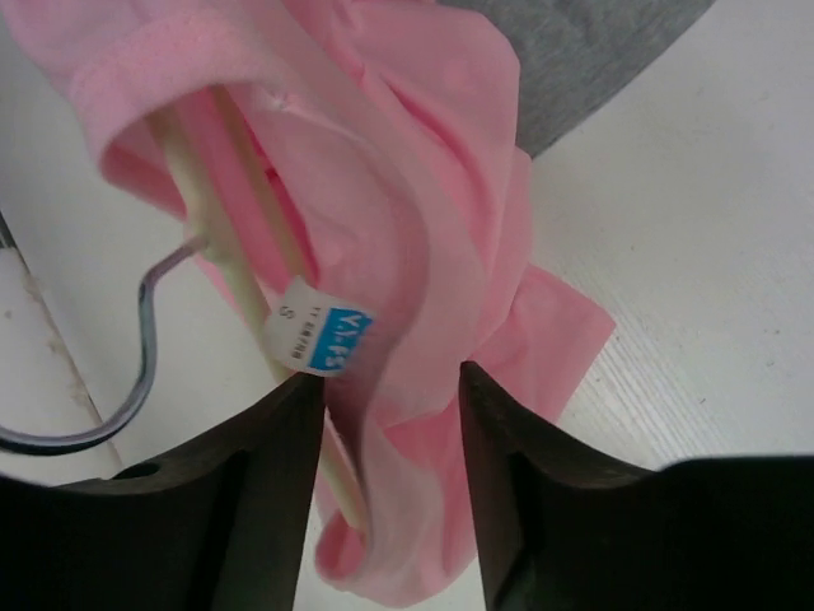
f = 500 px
Looking at this picture, how long is the blue label at (346, 325)? A rough figure will do.
-> 2cm
In this picture, how far from the camera is the grey garment at (580, 50)?
(A) 33cm
(B) 14cm
(C) 50cm
(D) 21cm
-> (A) 33cm
